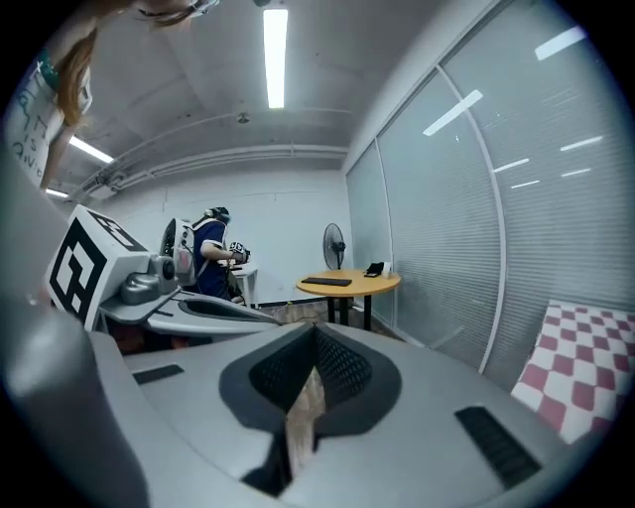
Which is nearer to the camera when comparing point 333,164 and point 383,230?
point 383,230

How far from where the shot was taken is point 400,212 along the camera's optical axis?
136.4 centimetres

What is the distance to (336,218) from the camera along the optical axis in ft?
9.074

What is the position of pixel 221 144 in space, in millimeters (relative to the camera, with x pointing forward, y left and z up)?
(2258, 1871, 2088)

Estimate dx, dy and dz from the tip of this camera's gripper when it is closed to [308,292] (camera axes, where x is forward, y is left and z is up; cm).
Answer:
(97.7, 6.4, -25.1)

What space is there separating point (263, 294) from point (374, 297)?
188.6 centimetres

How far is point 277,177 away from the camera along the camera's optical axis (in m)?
2.649

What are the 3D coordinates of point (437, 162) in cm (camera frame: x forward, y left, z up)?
(84.4, -89.1, 66.5)

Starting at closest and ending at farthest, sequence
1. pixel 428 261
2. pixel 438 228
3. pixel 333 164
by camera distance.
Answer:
pixel 438 228, pixel 428 261, pixel 333 164

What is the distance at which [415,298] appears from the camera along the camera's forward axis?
121.7cm

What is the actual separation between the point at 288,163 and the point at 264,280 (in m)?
2.295

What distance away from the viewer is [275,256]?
264.0 cm

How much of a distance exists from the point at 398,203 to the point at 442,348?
1.372 meters

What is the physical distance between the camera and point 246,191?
8.424ft

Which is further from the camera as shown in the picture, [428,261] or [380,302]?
[380,302]

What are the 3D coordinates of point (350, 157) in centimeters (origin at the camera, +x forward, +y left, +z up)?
(229.6, -56.8, 161.4)

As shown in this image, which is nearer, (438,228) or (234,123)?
(438,228)

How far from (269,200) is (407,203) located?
227.4 cm

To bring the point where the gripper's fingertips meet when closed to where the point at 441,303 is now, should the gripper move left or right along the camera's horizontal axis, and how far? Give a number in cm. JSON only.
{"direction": "right", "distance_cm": 96.0}

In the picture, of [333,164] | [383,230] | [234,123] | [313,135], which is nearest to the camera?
[383,230]

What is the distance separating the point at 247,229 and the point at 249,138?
5.766ft

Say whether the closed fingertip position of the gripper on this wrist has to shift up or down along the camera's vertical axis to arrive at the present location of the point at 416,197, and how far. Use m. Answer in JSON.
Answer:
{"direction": "up", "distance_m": 0.519}

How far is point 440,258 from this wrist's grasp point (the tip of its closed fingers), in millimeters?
1257

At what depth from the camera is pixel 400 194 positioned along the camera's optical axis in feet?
4.350

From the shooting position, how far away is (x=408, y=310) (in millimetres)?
1308

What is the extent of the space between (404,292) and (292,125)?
3037 mm

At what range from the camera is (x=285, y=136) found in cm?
236.7
